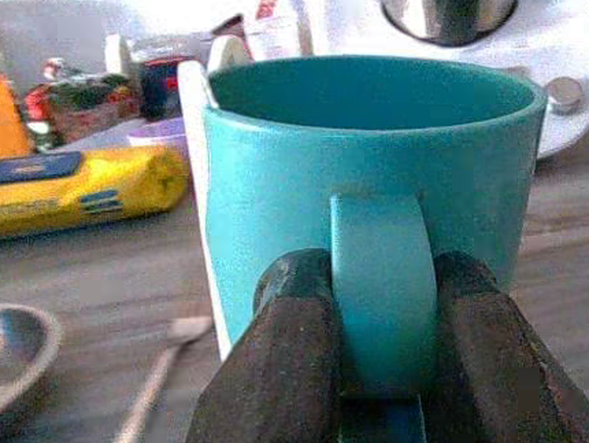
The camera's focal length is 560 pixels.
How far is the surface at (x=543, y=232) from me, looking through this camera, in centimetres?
38.5 centimetres
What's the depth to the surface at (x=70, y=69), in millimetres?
708 millimetres
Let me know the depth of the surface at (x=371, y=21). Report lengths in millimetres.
570 millimetres
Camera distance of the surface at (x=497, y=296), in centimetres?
7.5 centimetres
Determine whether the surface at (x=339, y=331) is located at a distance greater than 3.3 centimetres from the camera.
yes
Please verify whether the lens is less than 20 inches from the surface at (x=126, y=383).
yes
